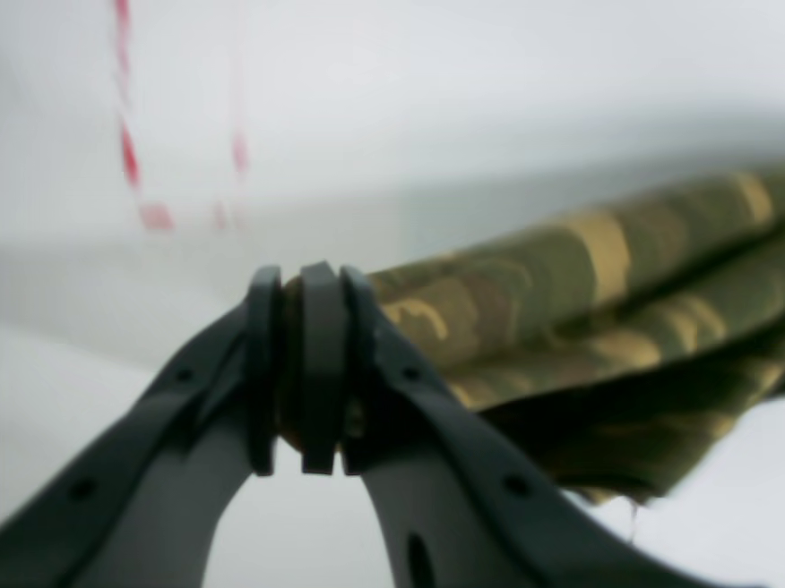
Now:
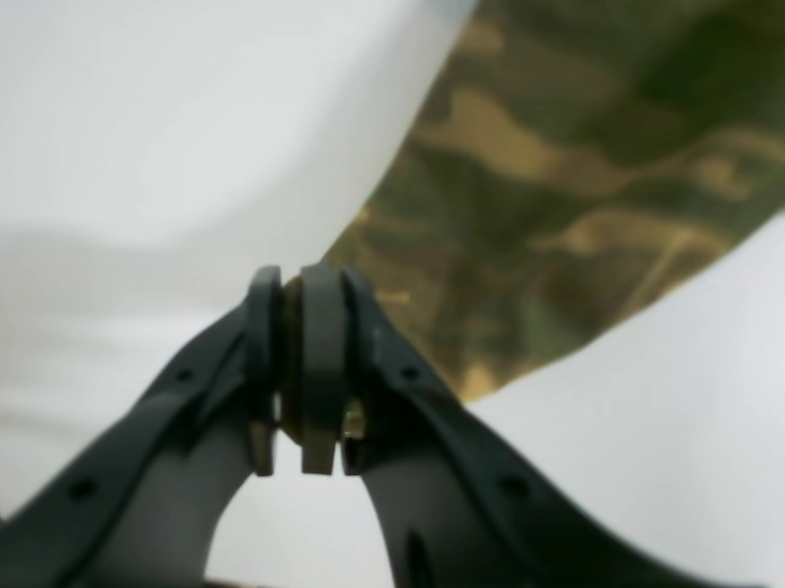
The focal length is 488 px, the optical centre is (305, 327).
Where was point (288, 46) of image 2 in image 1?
hidden
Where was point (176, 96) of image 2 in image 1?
hidden
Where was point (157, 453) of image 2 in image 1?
on the gripper
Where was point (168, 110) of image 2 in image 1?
hidden
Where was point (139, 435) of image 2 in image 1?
on the gripper
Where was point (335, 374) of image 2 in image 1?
on the gripper
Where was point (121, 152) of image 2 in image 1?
hidden
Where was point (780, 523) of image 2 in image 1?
out of view
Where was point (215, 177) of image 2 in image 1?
hidden
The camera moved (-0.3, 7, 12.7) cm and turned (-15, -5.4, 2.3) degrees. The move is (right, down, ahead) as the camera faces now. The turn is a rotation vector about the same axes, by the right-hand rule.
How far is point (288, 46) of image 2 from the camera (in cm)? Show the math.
Match in image 1: hidden, so can't triangulate
Depth by eye ~ 19.6 cm
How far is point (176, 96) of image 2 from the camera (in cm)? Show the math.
Match in image 1: hidden, so can't triangulate
Depth by eye ~ 21.6 cm
